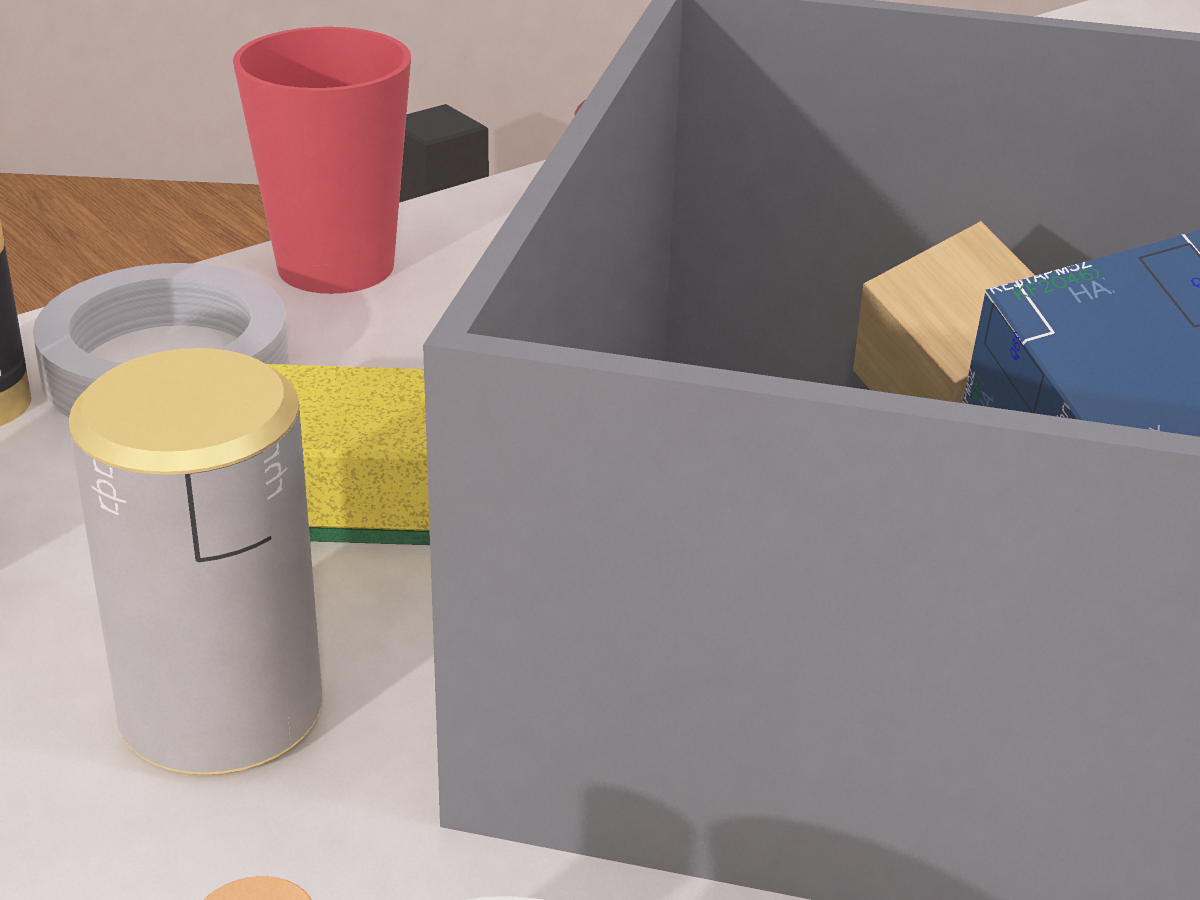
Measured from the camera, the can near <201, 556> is fifty-two centimetres away.
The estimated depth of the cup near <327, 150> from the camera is seventy-nine centimetres.
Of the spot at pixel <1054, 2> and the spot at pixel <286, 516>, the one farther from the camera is the spot at pixel <1054, 2>.
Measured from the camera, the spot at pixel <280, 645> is fifty-five centimetres away.
